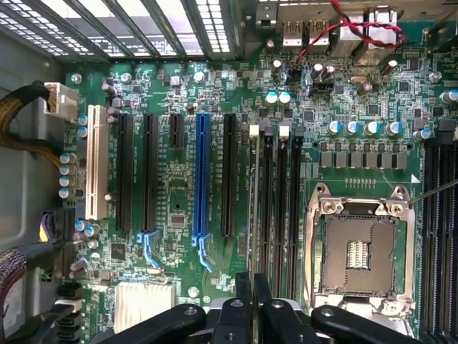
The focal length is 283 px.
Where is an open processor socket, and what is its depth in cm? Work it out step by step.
Location: (358, 254)
Endpoints: (304, 250), (413, 254)
Apparent size = √((413 - 304)² + (254 - 250)²) = 109 px
True size ≈ 7.8 cm
Distance from the camera = focal length × true size / apparent size = 283 × 7.8 / 109 = 20.3 cm
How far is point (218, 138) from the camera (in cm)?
21.5
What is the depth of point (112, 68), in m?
0.22
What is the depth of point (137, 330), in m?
0.09
